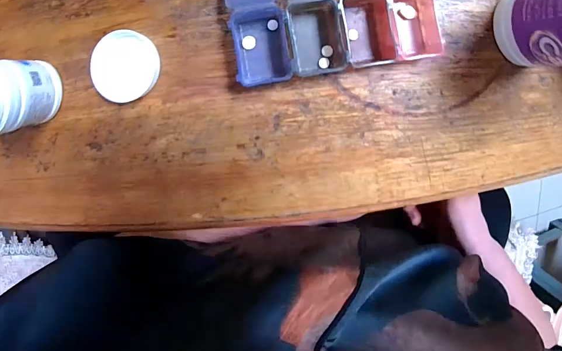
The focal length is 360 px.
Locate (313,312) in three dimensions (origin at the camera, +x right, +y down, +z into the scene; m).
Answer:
(0.019, 0.083, 0.207)

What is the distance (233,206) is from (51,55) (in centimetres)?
15.0

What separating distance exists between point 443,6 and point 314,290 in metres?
0.186

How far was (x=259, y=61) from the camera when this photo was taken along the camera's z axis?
0.622ft

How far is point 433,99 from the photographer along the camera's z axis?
20.1 cm

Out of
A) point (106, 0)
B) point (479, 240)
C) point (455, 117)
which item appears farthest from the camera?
point (479, 240)

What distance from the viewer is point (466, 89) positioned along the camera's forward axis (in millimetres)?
200

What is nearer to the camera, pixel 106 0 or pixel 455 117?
pixel 106 0

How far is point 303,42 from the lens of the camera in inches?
7.39

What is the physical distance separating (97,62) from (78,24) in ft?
0.114

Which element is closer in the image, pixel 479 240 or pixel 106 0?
pixel 106 0

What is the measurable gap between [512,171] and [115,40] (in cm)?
26.7

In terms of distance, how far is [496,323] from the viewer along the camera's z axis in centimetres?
23.1

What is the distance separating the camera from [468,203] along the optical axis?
0.349 metres

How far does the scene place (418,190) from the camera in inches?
8.50

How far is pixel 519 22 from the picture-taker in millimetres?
161

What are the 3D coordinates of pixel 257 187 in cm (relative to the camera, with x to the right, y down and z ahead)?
(-1.3, 0.7, 21.1)

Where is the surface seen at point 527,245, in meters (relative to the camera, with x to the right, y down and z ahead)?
(0.482, 0.160, 0.592)

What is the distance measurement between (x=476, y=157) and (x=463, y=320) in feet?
0.403

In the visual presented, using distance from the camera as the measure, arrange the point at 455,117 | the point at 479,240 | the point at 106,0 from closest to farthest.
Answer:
the point at 106,0, the point at 455,117, the point at 479,240

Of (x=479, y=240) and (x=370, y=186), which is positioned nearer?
(x=370, y=186)

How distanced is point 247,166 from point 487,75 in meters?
0.161

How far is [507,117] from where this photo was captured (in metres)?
0.206
